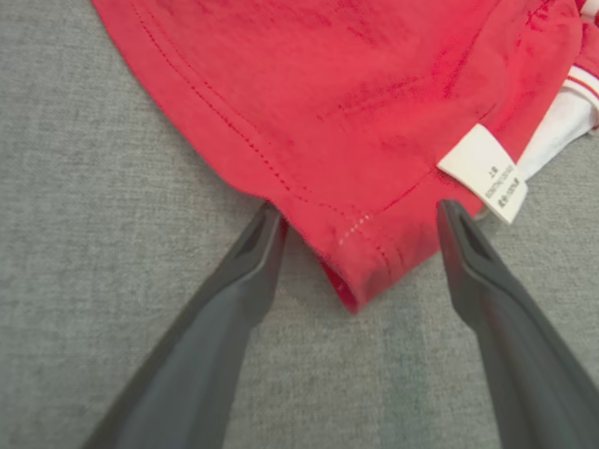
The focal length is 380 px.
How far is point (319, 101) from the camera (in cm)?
13.0
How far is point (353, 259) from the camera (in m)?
0.103
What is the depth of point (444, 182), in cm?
12.9
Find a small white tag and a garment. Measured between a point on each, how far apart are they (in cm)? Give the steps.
Small white tag: pixel (478, 163), depth: about 13.1 cm
Garment: pixel (324, 44), depth: about 14.4 cm
Offset across the image: about 7.2 cm
Depth offset = 14.4 - 13.1 = 1.3 cm
Straight-line distance = sqrt(offset across the image^2 + depth offset^2) = sqrt(7.2^2 + 1.3^2) = 7.3 cm
